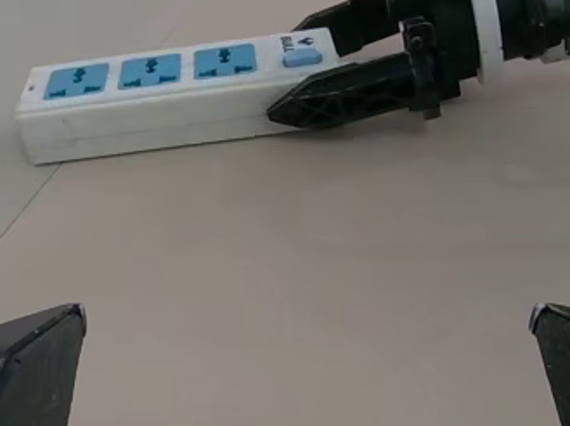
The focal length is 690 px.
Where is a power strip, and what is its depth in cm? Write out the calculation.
Location: (201, 94)
Edge pixels: (18, 119), (299, 81)
Size in the image = √((299 - 18)² + (119 - 81)²) = 284 px
Real size ≈ 15.2 cm
Depth = focal length · real size / size in the image = 690 · 15.2 / 284 = 36.9 cm
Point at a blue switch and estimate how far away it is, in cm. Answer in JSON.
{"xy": [302, 58], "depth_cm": 36.0}
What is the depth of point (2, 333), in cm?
8.5
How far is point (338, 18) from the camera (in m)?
0.380
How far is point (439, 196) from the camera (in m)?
0.324
